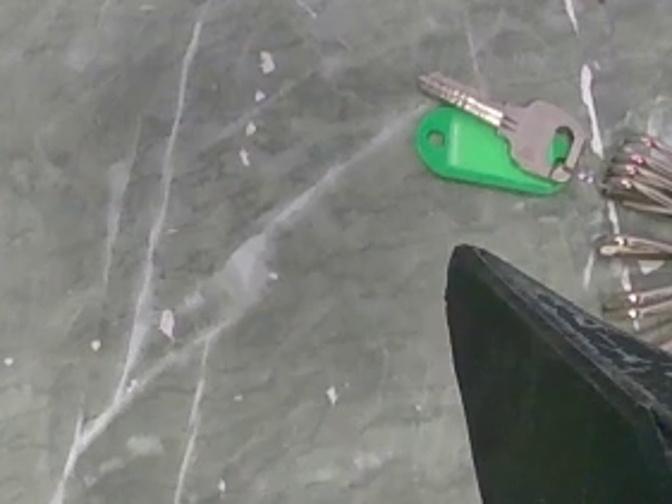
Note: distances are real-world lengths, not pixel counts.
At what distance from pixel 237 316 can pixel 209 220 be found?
2.8 centimetres

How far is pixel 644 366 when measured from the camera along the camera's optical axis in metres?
0.10

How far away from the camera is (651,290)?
290 mm

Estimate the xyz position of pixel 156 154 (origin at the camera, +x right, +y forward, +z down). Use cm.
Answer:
(-5.1, 26.4, -2.8)

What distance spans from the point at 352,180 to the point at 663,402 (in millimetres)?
187

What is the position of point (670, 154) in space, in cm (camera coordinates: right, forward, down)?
(10.2, 29.7, -3.1)

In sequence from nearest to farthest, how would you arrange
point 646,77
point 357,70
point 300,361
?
point 300,361, point 357,70, point 646,77

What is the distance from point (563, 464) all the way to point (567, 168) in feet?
0.62

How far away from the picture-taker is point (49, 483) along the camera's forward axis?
0.24 metres

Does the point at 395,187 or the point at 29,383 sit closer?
the point at 29,383

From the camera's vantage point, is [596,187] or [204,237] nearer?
[204,237]

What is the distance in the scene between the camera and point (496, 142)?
286 millimetres

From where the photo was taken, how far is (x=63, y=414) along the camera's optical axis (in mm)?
245

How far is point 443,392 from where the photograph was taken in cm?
27.0

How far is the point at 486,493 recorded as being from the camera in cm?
14.0

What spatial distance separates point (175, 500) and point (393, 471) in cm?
5.9

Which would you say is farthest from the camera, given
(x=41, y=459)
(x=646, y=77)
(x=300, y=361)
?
(x=646, y=77)

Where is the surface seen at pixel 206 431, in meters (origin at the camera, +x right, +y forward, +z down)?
(-0.035, 0.253, 0.047)

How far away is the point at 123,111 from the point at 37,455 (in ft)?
0.32

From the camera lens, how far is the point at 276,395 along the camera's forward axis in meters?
0.26

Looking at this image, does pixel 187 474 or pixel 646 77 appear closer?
pixel 187 474

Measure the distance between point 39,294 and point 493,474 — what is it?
0.504 feet

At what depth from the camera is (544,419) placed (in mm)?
116
